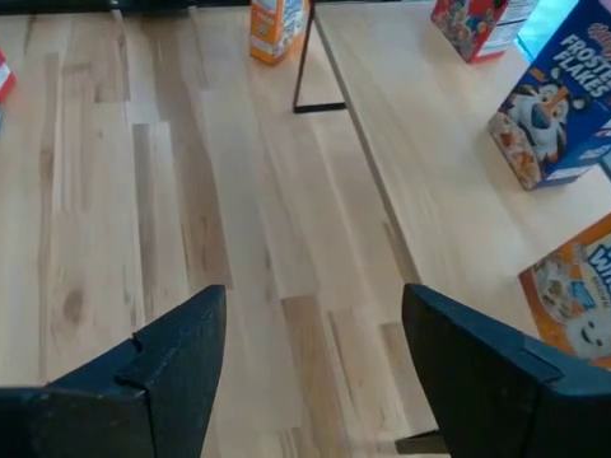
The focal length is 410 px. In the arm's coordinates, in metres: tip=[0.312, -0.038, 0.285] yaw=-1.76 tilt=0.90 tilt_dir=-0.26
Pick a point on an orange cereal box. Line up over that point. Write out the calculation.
Orange cereal box: at (601, 294)
Where the gripper would land: (262, 422)
Error right in the picture ~ 0.173 m
Error up in the picture ~ 0.043 m
Picture right, in the arm's axes = (cos(yaw), sin(yaw)) = (cos(-1.76), sin(-1.76)) = (-0.188, -0.982)
Picture up, in the arm's axes = (-sin(yaw), cos(yaw)) = (0.982, -0.188)
Move = error right * picture right + error up * picture up = 0.173 * (-0.188, -0.982) + 0.043 * (0.982, -0.188) = (0.010, -0.178) m
Goal = tip + move = (0.312, -0.038) + (0.010, -0.178) = (0.322, -0.216) m
Distance to move = sqrt(0.010**2 + (-0.178)**2) = 0.178 m
Lined up before moving (within 0.02 m)? 0.178 >= 0.02, so no
